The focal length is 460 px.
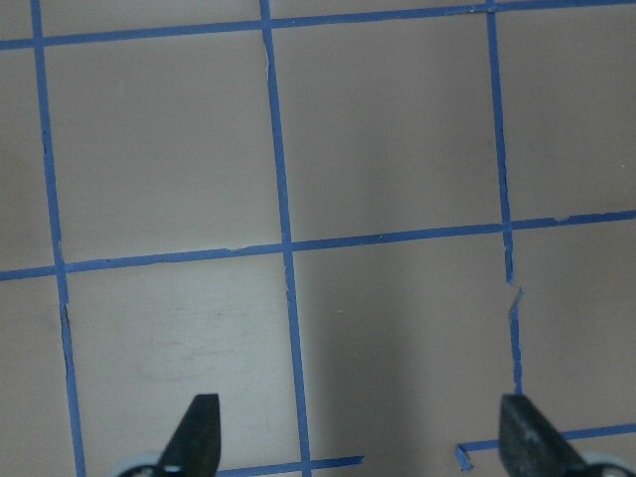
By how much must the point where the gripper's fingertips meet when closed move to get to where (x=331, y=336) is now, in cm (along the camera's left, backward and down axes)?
(0.1, -34.0, 4.7)

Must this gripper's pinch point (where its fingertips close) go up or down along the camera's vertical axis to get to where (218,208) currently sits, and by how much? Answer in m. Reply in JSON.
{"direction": "up", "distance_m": 0.092}

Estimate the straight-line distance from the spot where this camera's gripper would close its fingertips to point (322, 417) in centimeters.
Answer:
36.8

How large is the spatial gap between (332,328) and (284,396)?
90 millimetres

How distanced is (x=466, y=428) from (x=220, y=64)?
1.570 feet

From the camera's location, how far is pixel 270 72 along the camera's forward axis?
492 millimetres

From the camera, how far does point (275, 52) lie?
1.614ft

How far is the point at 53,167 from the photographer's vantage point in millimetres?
484

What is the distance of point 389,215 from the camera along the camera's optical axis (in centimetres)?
50.1

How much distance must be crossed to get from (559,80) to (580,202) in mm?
136

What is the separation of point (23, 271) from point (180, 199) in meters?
0.181

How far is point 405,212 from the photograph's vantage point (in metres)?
0.502

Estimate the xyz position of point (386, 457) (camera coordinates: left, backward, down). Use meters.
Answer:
(-0.072, -0.506, 0.239)

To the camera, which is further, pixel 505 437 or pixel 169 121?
pixel 169 121

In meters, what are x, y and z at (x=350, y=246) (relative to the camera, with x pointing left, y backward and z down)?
(-0.032, -0.500, 0.007)

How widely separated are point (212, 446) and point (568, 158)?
505 mm

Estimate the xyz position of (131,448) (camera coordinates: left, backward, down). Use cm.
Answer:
(20.3, -49.4, 22.4)

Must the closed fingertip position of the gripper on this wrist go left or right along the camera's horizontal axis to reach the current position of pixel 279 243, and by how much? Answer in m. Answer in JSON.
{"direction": "left", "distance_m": 0.057}

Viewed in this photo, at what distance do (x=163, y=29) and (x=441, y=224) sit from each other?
36.3 cm

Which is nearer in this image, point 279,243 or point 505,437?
point 505,437

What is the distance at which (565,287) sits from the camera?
51.1cm

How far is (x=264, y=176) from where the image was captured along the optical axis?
1.622 ft

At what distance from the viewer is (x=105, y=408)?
0.492 m

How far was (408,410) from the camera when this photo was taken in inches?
19.92

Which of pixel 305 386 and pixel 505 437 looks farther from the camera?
pixel 305 386
